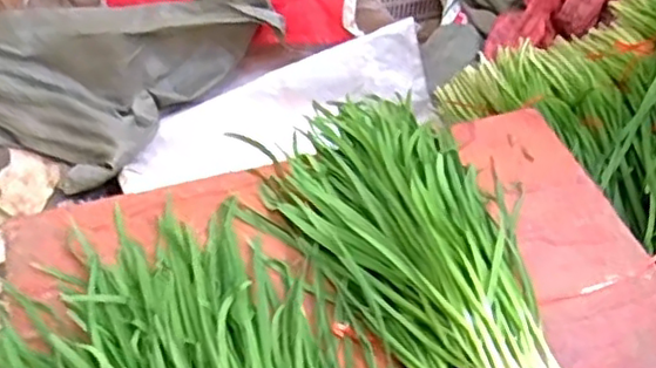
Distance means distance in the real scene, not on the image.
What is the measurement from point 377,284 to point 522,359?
150 millimetres

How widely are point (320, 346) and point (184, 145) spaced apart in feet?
2.533

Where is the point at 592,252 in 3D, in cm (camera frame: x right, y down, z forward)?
(27.2, 7.1, 71.4)

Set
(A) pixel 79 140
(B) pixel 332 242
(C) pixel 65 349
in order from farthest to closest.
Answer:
(A) pixel 79 140, (B) pixel 332 242, (C) pixel 65 349

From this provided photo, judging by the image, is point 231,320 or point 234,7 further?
point 234,7

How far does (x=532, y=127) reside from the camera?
0.866 m

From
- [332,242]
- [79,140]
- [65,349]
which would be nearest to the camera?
[65,349]

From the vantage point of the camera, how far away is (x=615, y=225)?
2.404 ft

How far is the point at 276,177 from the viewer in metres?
0.790

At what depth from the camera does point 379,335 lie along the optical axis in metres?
0.631

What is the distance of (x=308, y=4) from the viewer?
55.23 inches

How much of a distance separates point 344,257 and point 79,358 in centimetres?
24.0

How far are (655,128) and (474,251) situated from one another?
0.466 m

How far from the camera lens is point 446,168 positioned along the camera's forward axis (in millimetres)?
756

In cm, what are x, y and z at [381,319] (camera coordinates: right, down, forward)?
(4.9, 12.2, 63.5)

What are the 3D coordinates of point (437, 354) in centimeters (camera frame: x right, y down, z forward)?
(9.3, 14.5, 59.3)

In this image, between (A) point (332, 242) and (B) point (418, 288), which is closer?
(B) point (418, 288)

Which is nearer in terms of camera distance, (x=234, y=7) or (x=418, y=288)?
(x=418, y=288)

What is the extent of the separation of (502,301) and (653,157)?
46.9 cm

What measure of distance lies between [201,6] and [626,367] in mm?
994

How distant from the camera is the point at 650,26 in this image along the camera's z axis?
1.104 m

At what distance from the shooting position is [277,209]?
75.2 cm

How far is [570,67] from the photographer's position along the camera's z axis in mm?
1139
